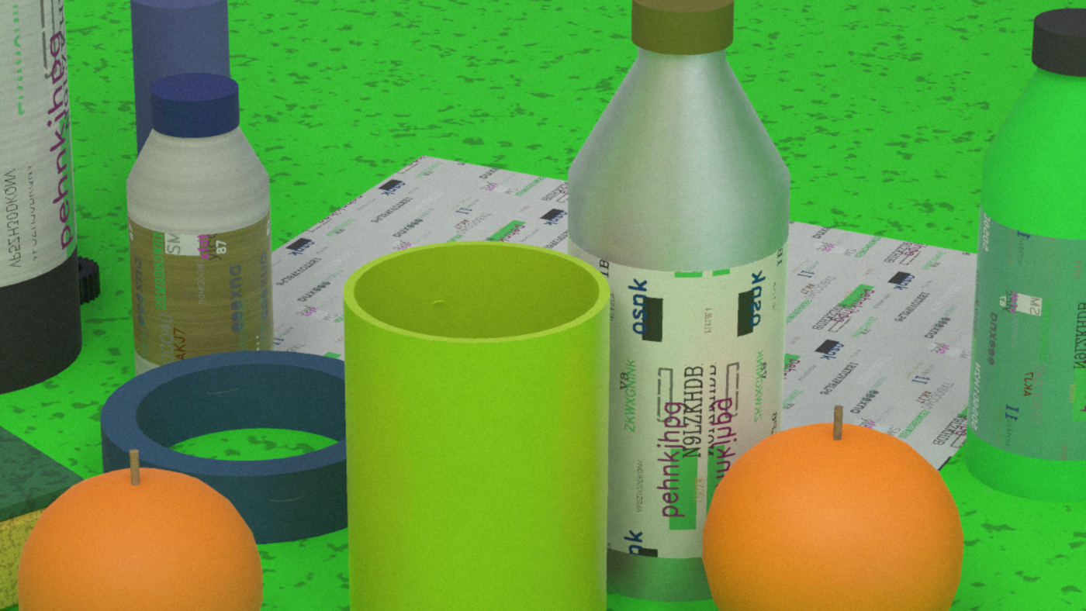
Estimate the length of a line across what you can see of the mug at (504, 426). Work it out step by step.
Actual size ≈ 7.5 cm
Edges: (346, 426), (607, 426)
Size in the image = 607 - 346 = 261 px
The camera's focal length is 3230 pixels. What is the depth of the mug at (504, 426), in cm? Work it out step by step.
Depth = focal length · actual size / size in the image = 3230 · 7.5 / 261 = 92.8 cm
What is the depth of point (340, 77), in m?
1.443
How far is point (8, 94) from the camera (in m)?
1.088
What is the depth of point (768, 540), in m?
0.912
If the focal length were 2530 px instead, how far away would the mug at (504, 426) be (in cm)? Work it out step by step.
Depth = focal length · actual size / size in the image = 2530 · 7.5 / 261 = 72.7 cm
